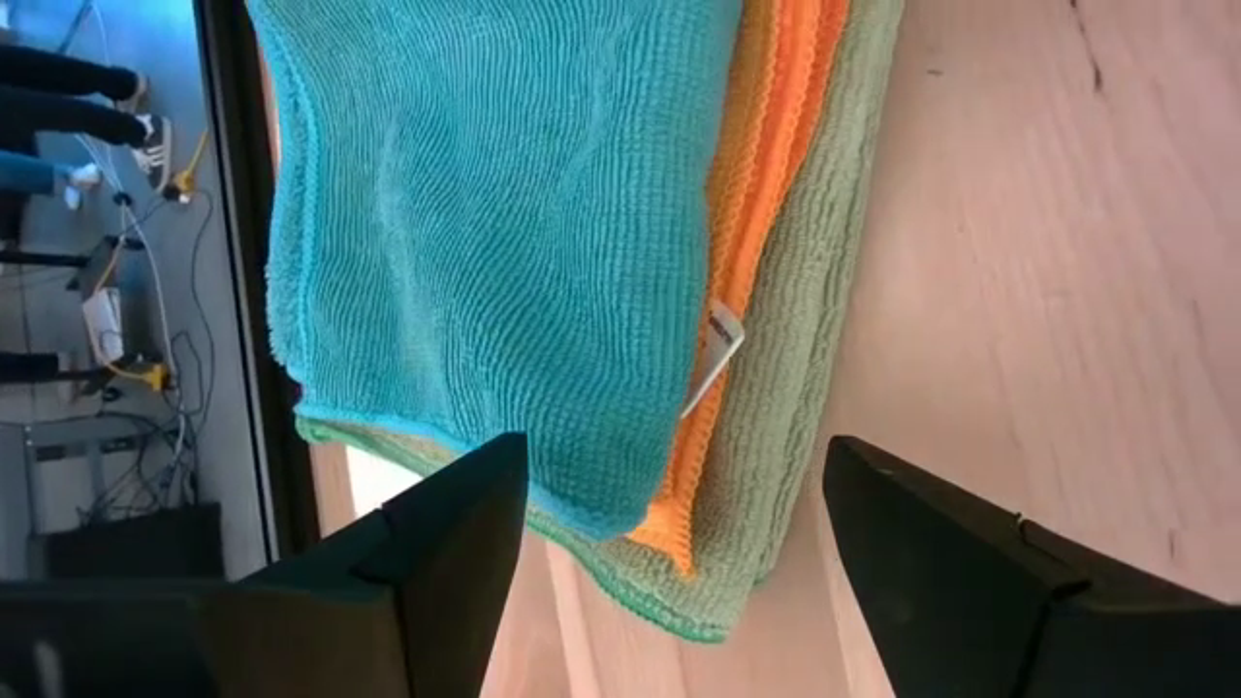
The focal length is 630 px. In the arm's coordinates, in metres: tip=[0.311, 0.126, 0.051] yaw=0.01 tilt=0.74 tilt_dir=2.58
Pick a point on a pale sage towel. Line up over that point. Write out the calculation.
Pale sage towel: at (815, 388)
Going straight down, the gripper lands at: (769, 446)
Gap right in the image ~ 0.004 m
Gap up in the image ~ 0.012 m
Image right, in the arm's axes = (cos(yaw), sin(yaw)) = (cos(0.01), sin(0.01)) = (1.000, 0.010)
Image up, in the arm's axes = (-sin(yaw), cos(yaw)) = (-0.010, 1.000)
Move = gap right * image right + gap up * image up = 0.004 * (1.000, 0.010) + 0.012 * (-0.010, 1.000) = (0.004, 0.012) m
Target = tip + move = (0.311, 0.126) + (0.004, 0.012) = (0.315, 0.138) m
Distance to move = sqrt(0.004**2 + 0.012**2) = 0.013 m
Lined up before the move (within 0.02 m)? 0.013 < 0.02, so yes
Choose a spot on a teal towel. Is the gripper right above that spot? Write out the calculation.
Teal towel: at (507, 231)
Going straight down, the gripper lands at: (769, 446)
Gap right in the image ~ -0.052 m
Gap up in the image ~ 0.049 m
Image right, in the arm's axes = (cos(yaw), sin(yaw)) = (cos(0.01), sin(0.01)) = (1.000, 0.010)
Image up, in the arm's axes = (-sin(yaw), cos(yaw)) = (-0.010, 1.000)
Move = gap right * image right + gap up * image up = -0.052 * (1.000, 0.010) + 0.049 * (-0.010, 1.000) = (-0.052, 0.048) m
Target = tip + move = (0.311, 0.126) + (-0.052, 0.048) = (0.259, 0.174) m
Distance to move = sqrt((-0.052)**2 + 0.048**2) = 0.071 m
Lined up (within 0.02 m)? 0.071 >= 0.02, so no
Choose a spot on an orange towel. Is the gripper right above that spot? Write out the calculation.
Orange towel: at (745, 206)
Going straight down, the gripper lands at: (769, 446)
Gap right in the image ~ 0.000 m
Gap up in the image ~ 0.050 m
Image right, in the arm's axes = (cos(yaw), sin(yaw)) = (cos(0.01), sin(0.01)) = (1.000, 0.010)
Image up, in the arm's axes = (-sin(yaw), cos(yaw)) = (-0.010, 1.000)
Move = gap right * image right + gap up * image up = 0.000 * (1.000, 0.010) + 0.050 * (-0.010, 1.000) = (-0.001, 0.050) m
Target = tip + move = (0.311, 0.126) + (-0.001, 0.050) = (0.310, 0.176) m
Distance to move = sqrt((-0.001)**2 + 0.050**2) = 0.050 m
Lined up (within 0.02 m)? 0.050 >= 0.02, so no
